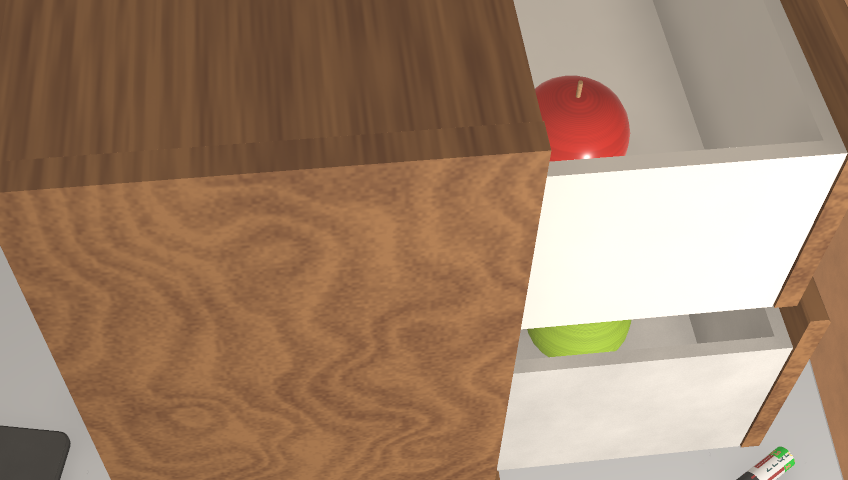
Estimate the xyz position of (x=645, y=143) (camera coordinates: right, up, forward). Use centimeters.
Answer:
(12.5, 5.5, 64.2)

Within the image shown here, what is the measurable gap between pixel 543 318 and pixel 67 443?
0.49 m

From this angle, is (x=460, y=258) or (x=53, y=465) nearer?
(x=460, y=258)

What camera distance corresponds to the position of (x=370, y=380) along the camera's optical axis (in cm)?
54.6

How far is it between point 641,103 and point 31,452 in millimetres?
549

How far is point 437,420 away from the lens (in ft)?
1.93

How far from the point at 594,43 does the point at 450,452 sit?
26.1cm

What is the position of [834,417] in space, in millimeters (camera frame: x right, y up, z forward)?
(490, -212, 1358)

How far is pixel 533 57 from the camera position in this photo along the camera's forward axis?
2.235ft

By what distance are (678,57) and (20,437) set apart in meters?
0.58

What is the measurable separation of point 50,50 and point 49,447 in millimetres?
525

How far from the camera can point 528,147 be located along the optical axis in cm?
42.3

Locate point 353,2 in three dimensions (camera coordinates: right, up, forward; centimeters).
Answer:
(-2.9, 9.8, 46.9)

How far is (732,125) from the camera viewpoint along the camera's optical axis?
595 millimetres

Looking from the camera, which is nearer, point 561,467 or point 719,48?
point 719,48

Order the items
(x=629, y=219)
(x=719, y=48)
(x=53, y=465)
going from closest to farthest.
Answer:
1. (x=629, y=219)
2. (x=719, y=48)
3. (x=53, y=465)

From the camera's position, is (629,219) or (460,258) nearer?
(460,258)

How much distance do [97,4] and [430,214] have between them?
0.532 feet

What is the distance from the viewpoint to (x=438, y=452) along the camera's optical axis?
24.34 inches

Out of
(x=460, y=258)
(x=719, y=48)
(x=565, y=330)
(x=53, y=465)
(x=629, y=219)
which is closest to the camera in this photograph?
(x=460, y=258)

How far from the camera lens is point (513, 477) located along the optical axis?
2.938 ft

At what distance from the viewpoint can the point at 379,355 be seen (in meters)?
0.53

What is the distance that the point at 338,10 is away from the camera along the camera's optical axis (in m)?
0.47
